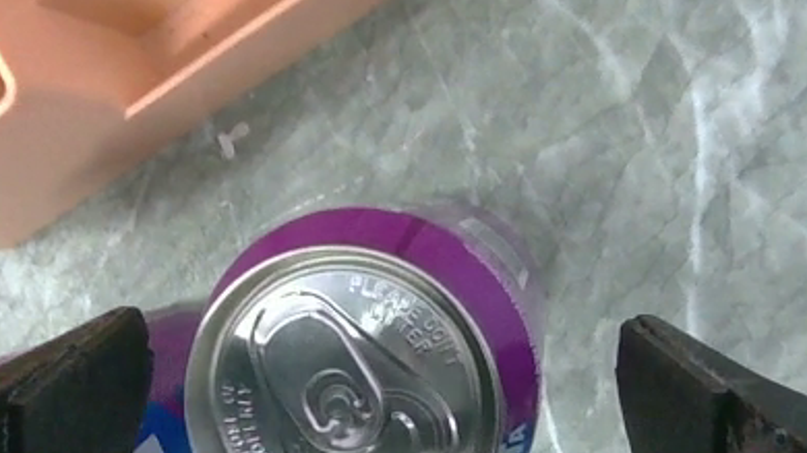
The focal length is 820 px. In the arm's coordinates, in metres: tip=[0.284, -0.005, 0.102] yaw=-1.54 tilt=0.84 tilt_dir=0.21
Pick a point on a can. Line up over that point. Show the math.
Can: at (365, 371)
Where the gripper would land: (398, 321)
Offset right in the image: about -0.002 m
Offset up in the image: about -0.006 m
Image right, in the arm's axes = (cos(yaw), sin(yaw)) = (cos(-1.54), sin(-1.54)) = (0.031, -1.000)
Image up, in the arm's axes = (-sin(yaw), cos(yaw)) = (1.000, 0.031)
Move = offset right * image right + offset up * image up = -0.002 * (0.031, -1.000) + (-0.006) * (1.000, 0.031) = (-0.006, 0.002) m
Target = tip + move = (0.284, -0.005) + (-0.006, 0.002) = (0.278, -0.003) m
Length of the move = sqrt((-0.006)^2 + 0.002^2) = 0.006 m
Lined up already (within 0.02 m)? 0.006 < 0.02, so yes
